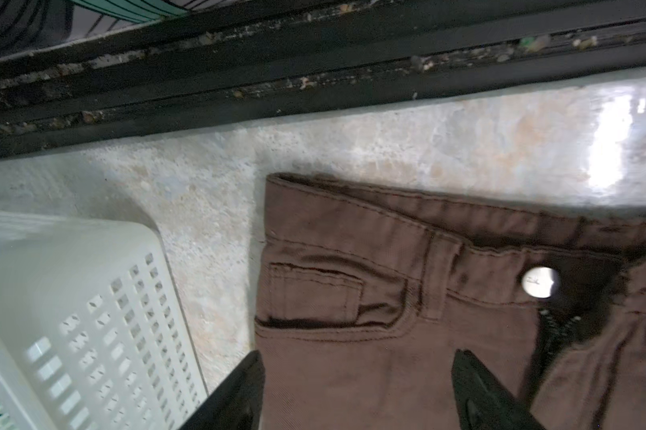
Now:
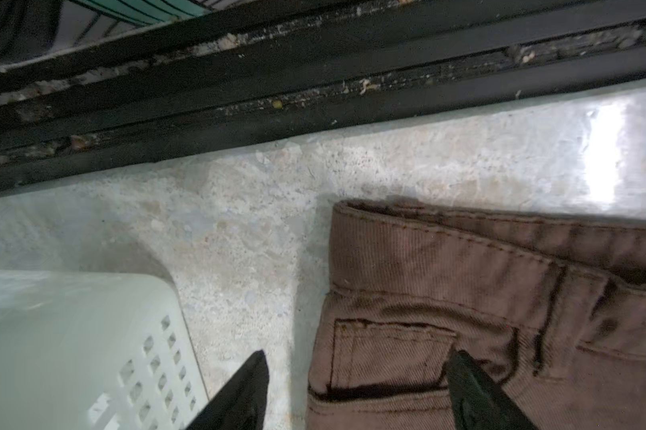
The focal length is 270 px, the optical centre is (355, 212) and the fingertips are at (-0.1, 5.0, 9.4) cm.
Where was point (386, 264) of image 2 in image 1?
[303, 222]
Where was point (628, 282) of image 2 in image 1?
[475, 245]
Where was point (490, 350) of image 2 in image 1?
[387, 295]
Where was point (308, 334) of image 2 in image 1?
[256, 276]
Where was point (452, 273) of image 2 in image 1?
[354, 232]
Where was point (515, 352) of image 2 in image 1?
[404, 297]
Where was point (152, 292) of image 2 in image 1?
[139, 235]
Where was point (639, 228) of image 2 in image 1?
[491, 205]
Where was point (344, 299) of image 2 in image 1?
[273, 246]
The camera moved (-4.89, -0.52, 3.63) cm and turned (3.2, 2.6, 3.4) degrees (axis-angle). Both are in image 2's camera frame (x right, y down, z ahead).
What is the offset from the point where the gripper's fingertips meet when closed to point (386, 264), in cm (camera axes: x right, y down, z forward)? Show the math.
In image 1: (303, 222)
Lens distortion: small
Without the rotation = (303, 222) rotated by (-3.2, -2.6, -3.4) degrees = (291, 241)
Shift in x = 291 - 386 = -95 px
Pixels from centre = 291 - 355 = -64 px
Depth = (focal length × move right - pixels from centre × move ahead) / shift = (270 × (-4.89) - (-64) × 3.63) / (-95) = (-1320.3 - (-232.32)) / (-95) = -1087.98 / (-95) = 11.5 cm
Right of the camera = (x - centre x) × depth / focal length = (386 - 355) × 11.5 / 270 = 1.3 cm
Down from the camera = (y - centre y) × depth / focal length = (264 - 212) × 11.5 / 270 = 2.2 cm
From the fingertips = (right, down, depth) - fingertips = (1.3, 2.2, 11.5) - (-0.1, 5.0, 9.4) = (1.4, -2.8, 2.1) cm
Between the fingers? no
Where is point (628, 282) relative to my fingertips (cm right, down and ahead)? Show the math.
In image 1: (475, 245)
Lens distortion: small
Without the rotation = (475, 245) rotated by (-3.2, -2.6, -3.4) degrees = (464, 253)
Shift in x = 464 - 628 = -164 px
Pixels from centre = 464 - 355 = 109 px
Depth = (focal length × move right - pixels from centre × move ahead) / shift = (270 × (-4.89) - 109 × 3.63) / (-164) = (-1320.3 - 395.67) / (-164) = -1715.97 / (-164) = 10.5 cm
Right of the camera = (x - centre x) × depth / focal length = (628 - 355) × 10.5 / 270 = 10.6 cm
Down from the camera = (y - centre y) × depth / focal length = (282 - 212) × 10.5 / 270 = 2.7 cm
From the fingertips = (right, down, depth) - fingertips = (10.6, 2.7, 10.5) - (-0.1, 5.0, 9.4) = (10.7, -2.3, 1.1) cm
Between the fingers? no
